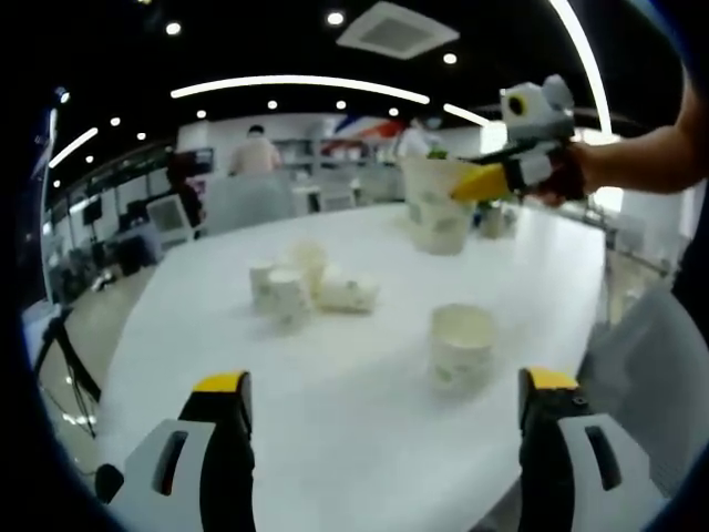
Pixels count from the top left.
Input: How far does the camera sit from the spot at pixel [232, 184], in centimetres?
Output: Roughly 92.9 cm.
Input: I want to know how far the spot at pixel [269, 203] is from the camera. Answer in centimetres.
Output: Depth: 103.8 cm.
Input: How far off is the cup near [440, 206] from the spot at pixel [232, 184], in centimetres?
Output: My estimate is 112.6 cm.
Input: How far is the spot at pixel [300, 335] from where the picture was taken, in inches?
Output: Around 12.8 in.
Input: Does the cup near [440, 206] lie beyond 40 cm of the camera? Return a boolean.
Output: False
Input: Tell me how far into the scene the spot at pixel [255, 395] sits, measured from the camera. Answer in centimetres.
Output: 22.0 cm.
